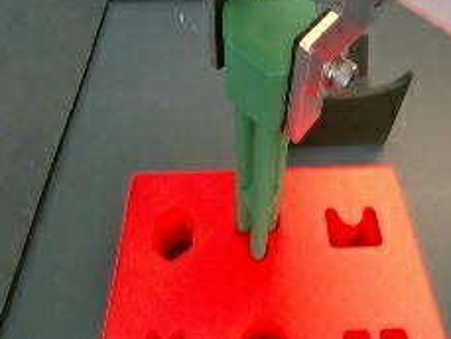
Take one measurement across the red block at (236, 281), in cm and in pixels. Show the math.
True size ≈ 22.8 cm
Opposite edges: (113, 281), (428, 281)
Apparent size = 428 - 113 = 315 px
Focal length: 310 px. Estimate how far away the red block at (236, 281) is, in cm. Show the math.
Distance = focal length × true size / apparent size = 310 × 22.8 / 315 = 22.4 cm
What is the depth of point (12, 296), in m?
0.267
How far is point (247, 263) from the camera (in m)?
0.229
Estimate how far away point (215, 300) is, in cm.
21.6
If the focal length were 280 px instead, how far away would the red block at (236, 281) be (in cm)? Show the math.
Distance = focal length × true size / apparent size = 280 × 22.8 / 315 = 20.3 cm
